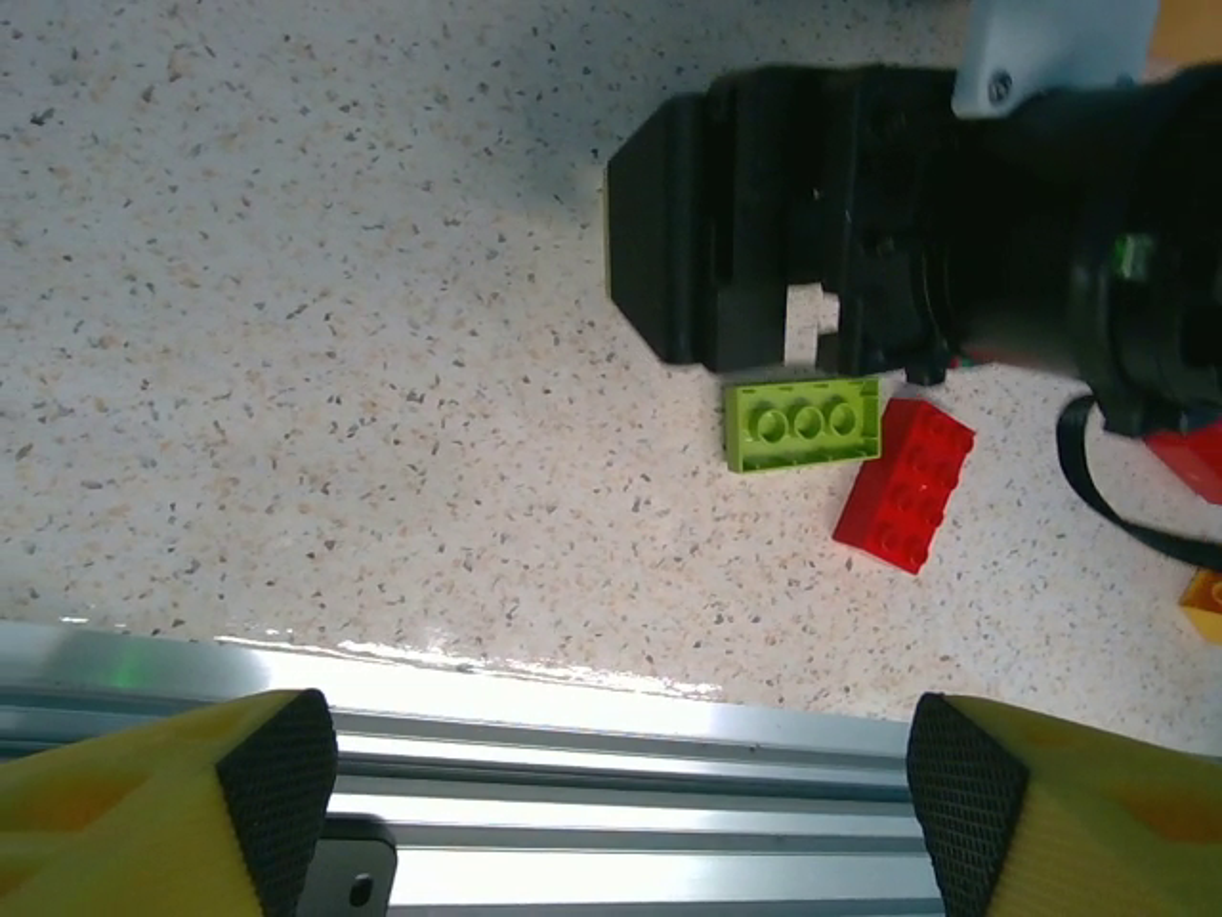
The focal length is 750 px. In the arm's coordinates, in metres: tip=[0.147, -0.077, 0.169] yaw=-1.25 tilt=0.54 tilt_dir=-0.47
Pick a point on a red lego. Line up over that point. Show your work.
Red lego: pixel (904, 484)
Where the gripper would land: (427, 516)
Error right in the picture ~ 0.178 m
Error up in the picture ~ 0.005 m
Picture right, in the arm's axes = (cos(yaw), sin(yaw)) = (cos(-1.25), sin(-1.25)) = (0.315, -0.949)
Picture up, in the arm's axes = (-sin(yaw), cos(yaw)) = (0.949, 0.315)
Move = error right * picture right + error up * picture up = 0.178 * (0.315, -0.949) + 0.005 * (0.949, 0.315) = (0.061, -0.167) m
New position = tip + move = (0.147, -0.077) + (0.061, -0.167) = (0.208, -0.244) m
Distance to move = sqrt(0.061**2 + (-0.167)**2) = 0.178 m
Already lined up (within 0.02 m)? 0.178 >= 0.02, so no
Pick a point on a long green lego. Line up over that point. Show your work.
Long green lego: pixel (802, 419)
Where the gripper would land: (427, 516)
Error right in the picture ~ 0.138 m
Error up in the picture ~ 0.030 m
Picture right, in the arm's axes = (cos(yaw), sin(yaw)) = (cos(-1.25), sin(-1.25)) = (0.315, -0.949)
Picture up, in the arm's axes = (-sin(yaw), cos(yaw)) = (0.949, 0.315)
Move = error right * picture right + error up * picture up = 0.138 * (0.315, -0.949) + 0.030 * (0.949, 0.315) = (0.072, -0.122) m
New position = tip + move = (0.147, -0.077) + (0.072, -0.122) = (0.219, -0.199) m
Distance to move = sqrt(0.072**2 + (-0.122)**2) = 0.142 m
Already lined up (within 0.02 m)? 0.142 >= 0.02, so no
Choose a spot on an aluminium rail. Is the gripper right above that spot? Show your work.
Aluminium rail: pixel (573, 765)
Where the gripper would land: (427, 516)
Error right in the picture ~ 0.051 m
Error up in the picture ~ -0.097 m
Picture right, in the arm's axes = (cos(yaw), sin(yaw)) = (cos(-1.25), sin(-1.25)) = (0.315, -0.949)
Picture up, in the arm's axes = (-sin(yaw), cos(yaw)) = (0.949, 0.315)
Move = error right * picture right + error up * picture up = 0.051 * (0.315, -0.949) + (-0.097) * (0.949, 0.315) = (-0.076, -0.079) m
New position = tip + move = (0.147, -0.077) + (-0.076, -0.079) = (0.071, -0.156) m
Distance to move = sqrt((-0.076)**2 + (-0.079)**2) = 0.110 m
Lined up (within 0.02 m)? 0.110 >= 0.02, so no
